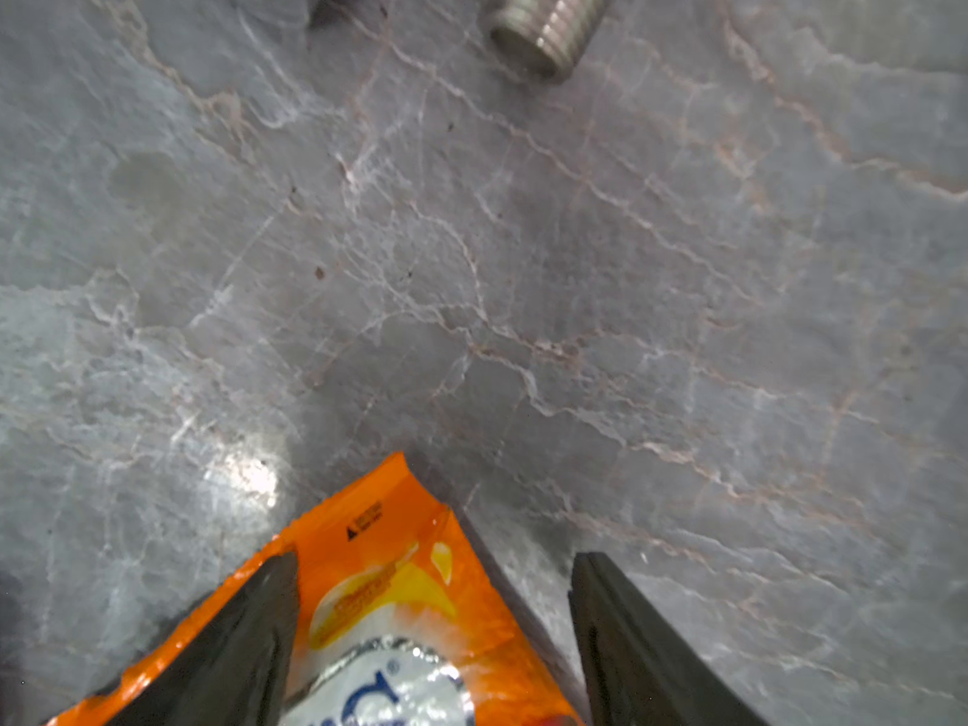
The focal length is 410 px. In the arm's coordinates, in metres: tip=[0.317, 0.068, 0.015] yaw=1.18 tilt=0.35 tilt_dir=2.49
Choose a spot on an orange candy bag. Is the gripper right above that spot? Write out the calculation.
Orange candy bag: pixel (412, 651)
Spot straight below the gripper: (428, 580)
Offset right in the picture ≈ -0.005 m
Offset up in the picture ≈ -0.010 m
Picture right, in the arm's axes = (cos(yaw), sin(yaw)) = (cos(1.18), sin(1.18)) = (0.381, 0.925)
Picture up, in the arm's axes = (-sin(yaw), cos(yaw)) = (-0.925, 0.381)
Move = offset right × picture right + offset up × picture up = -0.005 × (0.381, 0.925) + (-0.010) × (-0.925, 0.381) = (0.007, -0.008) m
Target = tip + move = (0.317, 0.068) + (0.007, -0.008) = (0.324, 0.060) m
Length of the move = √(0.007² + (-0.008)²) = 0.011 m
Lined up (within 0.02 m)? 0.011 < 0.02, so yes
